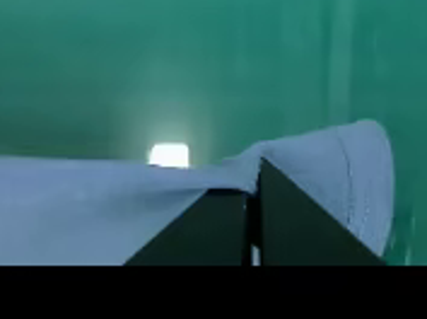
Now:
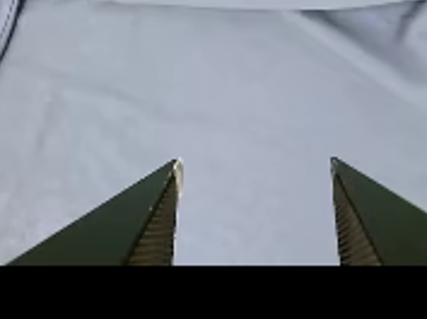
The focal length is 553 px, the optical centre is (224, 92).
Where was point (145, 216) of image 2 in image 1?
on the gripper
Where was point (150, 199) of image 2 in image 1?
on the gripper
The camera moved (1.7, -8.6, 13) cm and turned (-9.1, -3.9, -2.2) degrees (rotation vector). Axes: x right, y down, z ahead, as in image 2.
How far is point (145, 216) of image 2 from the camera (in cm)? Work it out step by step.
Match in image 1: it moves with the camera, so can't triangulate
Depth by eye: about 12.9 cm
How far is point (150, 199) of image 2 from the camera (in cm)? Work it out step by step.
Match in image 1: it moves with the camera, so can't triangulate
Depth by eye: about 13.6 cm
